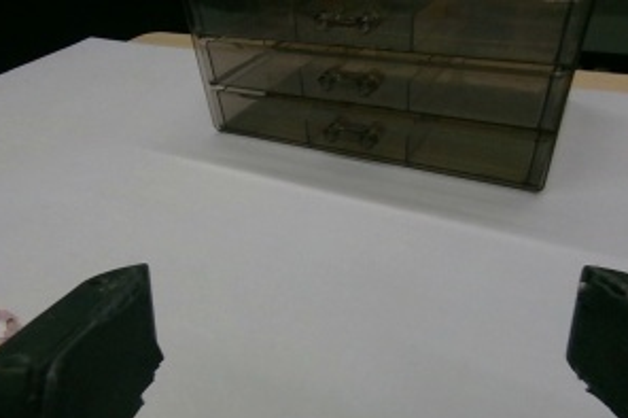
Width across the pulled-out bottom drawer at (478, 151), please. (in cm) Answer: 3.0 cm
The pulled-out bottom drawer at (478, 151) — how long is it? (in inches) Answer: 8.8 in
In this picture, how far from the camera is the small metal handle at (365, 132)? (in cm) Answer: 29.0 cm
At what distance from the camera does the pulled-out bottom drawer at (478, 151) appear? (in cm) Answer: 26.3 cm
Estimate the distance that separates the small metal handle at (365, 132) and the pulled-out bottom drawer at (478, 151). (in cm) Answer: 7.0 cm
